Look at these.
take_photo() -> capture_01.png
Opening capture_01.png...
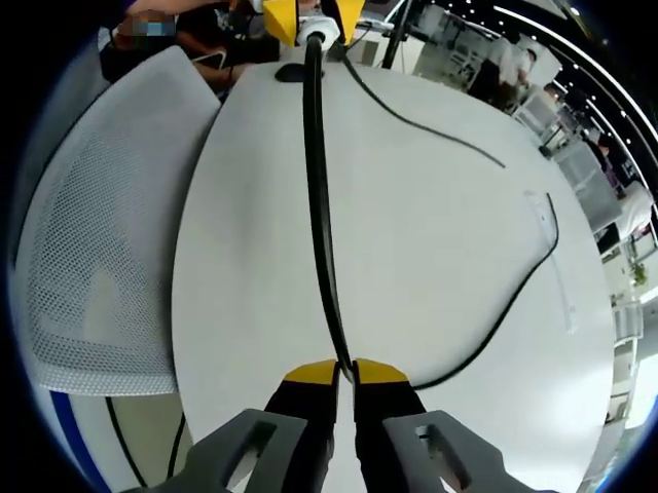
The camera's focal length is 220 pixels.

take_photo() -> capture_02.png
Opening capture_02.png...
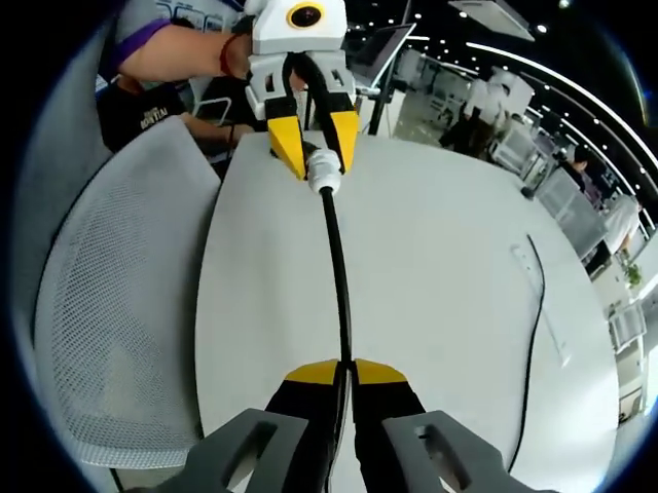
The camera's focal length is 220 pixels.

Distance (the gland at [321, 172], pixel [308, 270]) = 0.164 metres.
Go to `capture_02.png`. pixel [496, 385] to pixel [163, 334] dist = 0.417 metres.
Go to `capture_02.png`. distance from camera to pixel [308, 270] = 0.266 metres.
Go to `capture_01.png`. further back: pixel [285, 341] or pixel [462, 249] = Pixel [462, 249].
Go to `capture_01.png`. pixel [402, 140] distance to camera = 0.286 metres.
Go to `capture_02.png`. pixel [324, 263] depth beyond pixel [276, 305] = 0.045 metres.
